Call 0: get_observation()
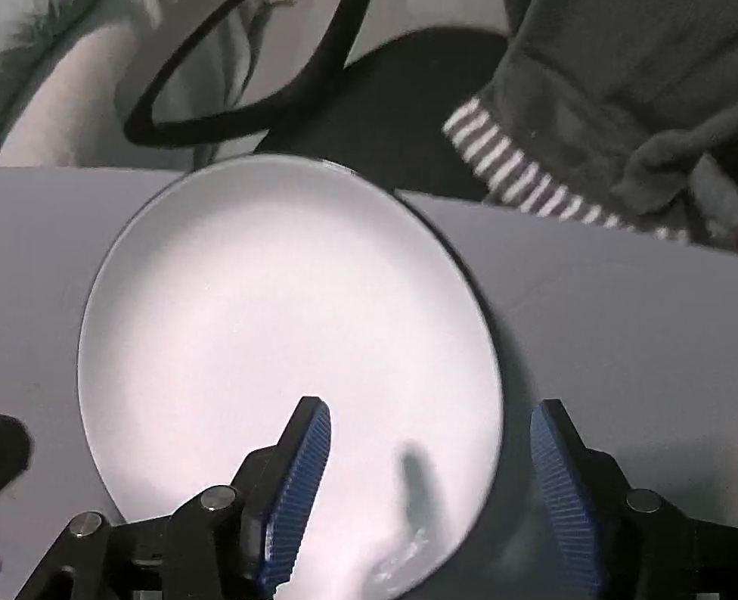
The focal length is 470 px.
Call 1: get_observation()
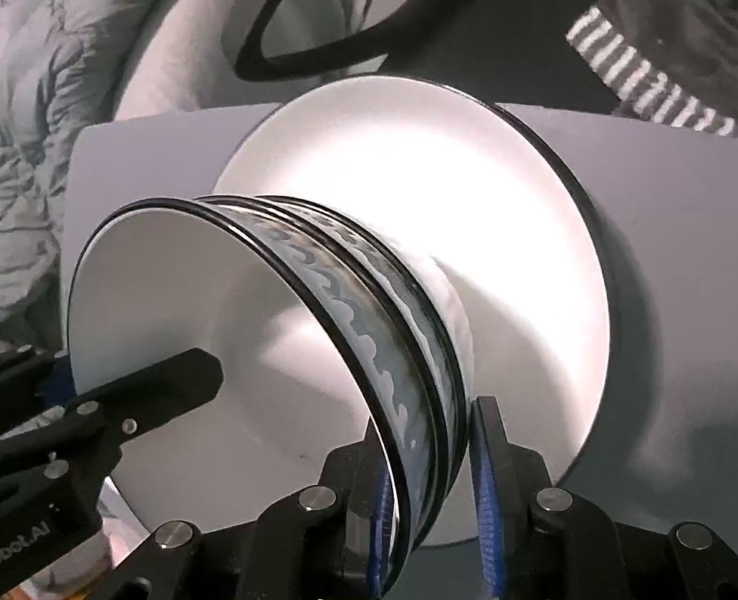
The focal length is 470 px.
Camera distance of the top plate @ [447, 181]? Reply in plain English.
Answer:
The distance from the camera to the top plate @ [447, 181] is 145 mm.
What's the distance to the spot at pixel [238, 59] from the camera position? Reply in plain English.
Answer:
The distance from the camera to the spot at pixel [238, 59] is 320 mm.
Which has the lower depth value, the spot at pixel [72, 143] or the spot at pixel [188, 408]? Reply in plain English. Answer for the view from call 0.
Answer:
Measured from the camera, the closer of the spot at pixel [72, 143] and the spot at pixel [188, 408] is the spot at pixel [188, 408].
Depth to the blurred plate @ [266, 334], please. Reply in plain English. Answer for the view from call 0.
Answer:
The blurred plate @ [266, 334] appears at a camera distance of 182 mm.
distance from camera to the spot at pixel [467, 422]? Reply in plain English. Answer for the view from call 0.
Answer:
The estimated depth of the spot at pixel [467, 422] from the camera is 136 mm.
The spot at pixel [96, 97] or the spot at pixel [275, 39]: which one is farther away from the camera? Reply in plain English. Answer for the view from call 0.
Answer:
Given the spot at pixel [96, 97] and the spot at pixel [275, 39], the farther one from the lens is the spot at pixel [275, 39].
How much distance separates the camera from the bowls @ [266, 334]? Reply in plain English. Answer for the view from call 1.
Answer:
The camera depth at the bowls @ [266, 334] is 155 mm.
